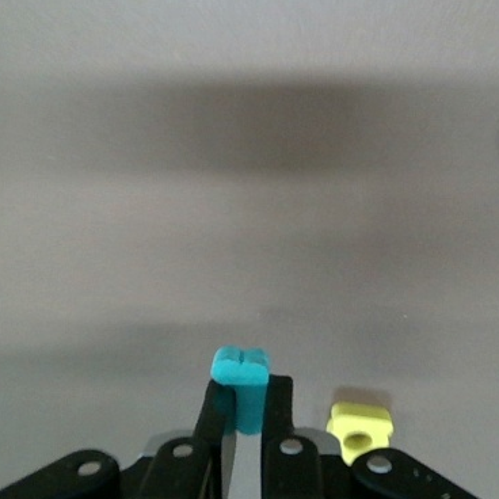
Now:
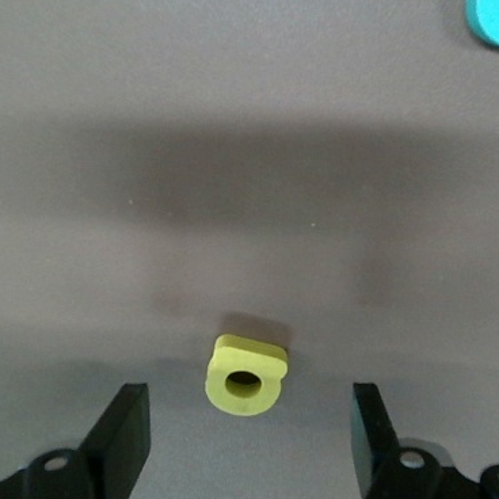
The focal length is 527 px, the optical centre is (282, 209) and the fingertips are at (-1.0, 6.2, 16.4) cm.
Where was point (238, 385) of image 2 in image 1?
[352, 440]
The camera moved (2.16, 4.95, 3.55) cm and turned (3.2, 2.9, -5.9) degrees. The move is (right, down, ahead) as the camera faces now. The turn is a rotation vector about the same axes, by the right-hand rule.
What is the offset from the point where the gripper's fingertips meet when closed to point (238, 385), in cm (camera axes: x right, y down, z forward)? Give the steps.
In image 1: (352, 440)
Lens distortion: small
Without the rotation = (352, 440) rotated by (-3.2, -2.9, 5.9) degrees = (300, 480)
Parallax in y = 480 - 385 = 95 px
Pixels from centre = 480 - 209 = 271 px
Depth = (focal length * move down - pixels from centre * move ahead) / parallax = (527 * 4.95 - 271 * 3.55) / 95 = (2608.65 - 962.05) / 95 = 1646.6 / 95 = 17.3 cm
Right of the camera = (x - centre x) * depth / focal length = (238 - 282) * 17.3 / 527 = -1.4 cm
Down from the camera = (y - centre y) * depth / focal length = (385 - 209) * 17.3 / 527 = 5.8 cm
Offset = (right, down, depth) - fingertips = (-1.4, 5.8, 17.3) - (-1.0, 6.2, 16.4) = (-0.4, -0.4, 0.9) cm
Between the fingers? maybe
